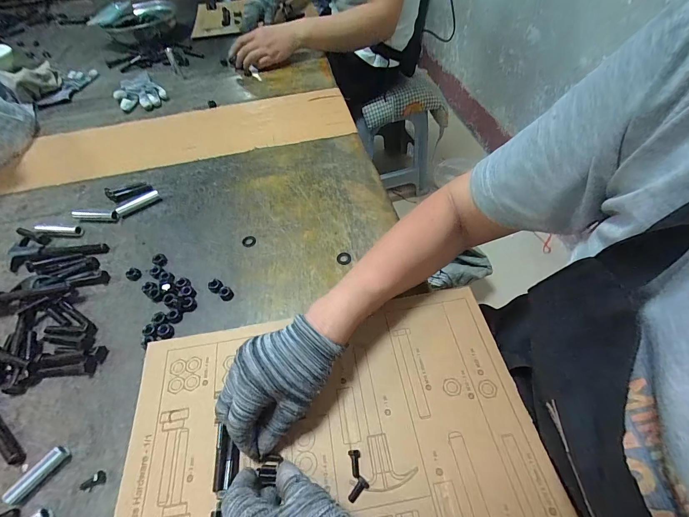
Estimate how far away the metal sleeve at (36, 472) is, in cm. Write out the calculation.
Edge pixels: (6, 504), (66, 447)
Actual size ≈ 7.8 cm
Size in pixels = √((66 − 6)² + (504 − 447)²) = 83 px
Focal length ≈ 320 px
Depth = focal length × actual size / size in pixels = 320 × 7.8 / 83 = 30.1 cm
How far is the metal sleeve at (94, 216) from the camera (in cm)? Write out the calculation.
Edge pixels: (71, 215), (118, 216)
Actual size ≈ 7.3 cm
Size in pixels = √((118 − 71)² + (216 − 215)²) = 47 px
Depth = focal length × actual size / size in pixels = 320 × 7.3 / 47 = 49.7 cm
